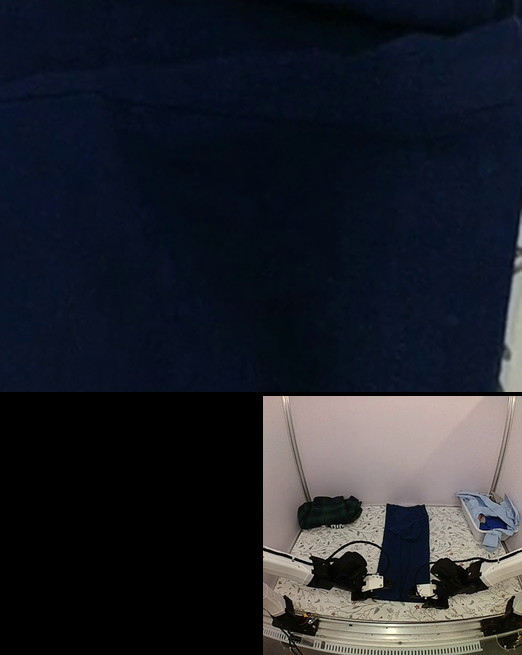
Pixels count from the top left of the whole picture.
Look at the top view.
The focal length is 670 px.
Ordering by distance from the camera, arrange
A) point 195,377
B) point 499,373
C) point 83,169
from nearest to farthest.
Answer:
1. point 499,373
2. point 195,377
3. point 83,169

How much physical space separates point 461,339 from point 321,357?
2.9cm

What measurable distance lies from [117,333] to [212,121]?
0.054m

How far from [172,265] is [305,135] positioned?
0.042 meters

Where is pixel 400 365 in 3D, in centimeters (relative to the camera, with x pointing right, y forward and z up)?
(2.7, 13.0, -3.4)

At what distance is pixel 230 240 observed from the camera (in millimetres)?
147

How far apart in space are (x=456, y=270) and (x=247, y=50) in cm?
6.8

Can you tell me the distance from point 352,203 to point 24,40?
0.106 meters

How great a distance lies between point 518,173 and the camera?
126 millimetres

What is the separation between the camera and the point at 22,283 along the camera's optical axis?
168 millimetres

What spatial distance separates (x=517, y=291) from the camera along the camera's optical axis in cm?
12.5

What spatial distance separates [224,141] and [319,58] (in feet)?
0.092

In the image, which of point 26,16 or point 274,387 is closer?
point 274,387

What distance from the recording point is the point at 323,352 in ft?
0.446

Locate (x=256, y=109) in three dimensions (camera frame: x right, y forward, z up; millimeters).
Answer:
(-1, 148, 19)

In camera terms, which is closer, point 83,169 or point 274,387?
point 274,387

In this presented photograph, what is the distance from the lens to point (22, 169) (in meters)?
0.174

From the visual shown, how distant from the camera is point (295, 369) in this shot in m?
0.138

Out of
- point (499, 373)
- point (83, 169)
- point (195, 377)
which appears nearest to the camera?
point (499, 373)

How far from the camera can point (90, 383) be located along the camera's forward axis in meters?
0.156

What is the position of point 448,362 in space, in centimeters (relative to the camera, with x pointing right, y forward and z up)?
(3.6, 12.6, -3.3)

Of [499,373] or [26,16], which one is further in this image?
[26,16]

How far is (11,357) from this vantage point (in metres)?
0.166
